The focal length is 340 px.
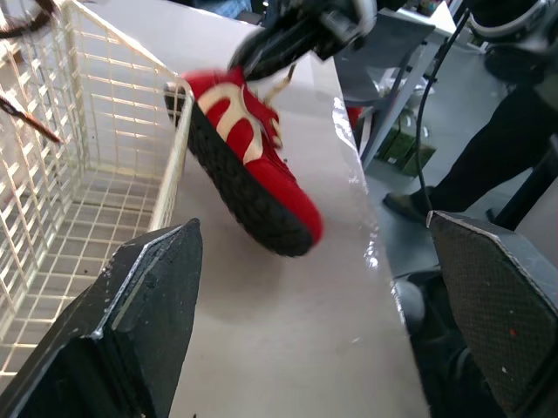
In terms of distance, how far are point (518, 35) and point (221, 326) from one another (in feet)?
1.088

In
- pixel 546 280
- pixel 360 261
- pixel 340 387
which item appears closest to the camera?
pixel 546 280

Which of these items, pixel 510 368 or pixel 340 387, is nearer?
pixel 510 368

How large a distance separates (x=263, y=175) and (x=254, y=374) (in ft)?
0.393

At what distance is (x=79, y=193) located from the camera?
0.253 metres

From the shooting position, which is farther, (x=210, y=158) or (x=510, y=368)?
(x=210, y=158)

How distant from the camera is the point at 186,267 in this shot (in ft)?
0.274

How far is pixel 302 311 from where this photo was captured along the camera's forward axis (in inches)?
9.44

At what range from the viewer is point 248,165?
0.722 feet

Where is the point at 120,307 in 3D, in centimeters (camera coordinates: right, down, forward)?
(-2.8, 1.7, 5.9)

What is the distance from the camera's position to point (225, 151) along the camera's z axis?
0.728 feet

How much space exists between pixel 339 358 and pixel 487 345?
0.165 meters

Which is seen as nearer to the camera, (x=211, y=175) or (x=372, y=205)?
(x=211, y=175)

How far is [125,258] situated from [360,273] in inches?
9.26

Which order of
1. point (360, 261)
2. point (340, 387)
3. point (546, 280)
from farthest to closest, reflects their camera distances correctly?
1. point (360, 261)
2. point (340, 387)
3. point (546, 280)

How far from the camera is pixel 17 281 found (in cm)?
19.6

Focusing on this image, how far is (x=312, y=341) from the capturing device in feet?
0.742

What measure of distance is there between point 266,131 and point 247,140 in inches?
0.94

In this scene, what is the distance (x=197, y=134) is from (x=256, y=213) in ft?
0.221

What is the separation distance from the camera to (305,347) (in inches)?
8.73

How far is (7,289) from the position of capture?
0.190 metres

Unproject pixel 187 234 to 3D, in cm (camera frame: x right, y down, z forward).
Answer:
(-2.4, 0.7, 8.7)

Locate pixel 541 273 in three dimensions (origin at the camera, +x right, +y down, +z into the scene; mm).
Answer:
(49, 12, 64)
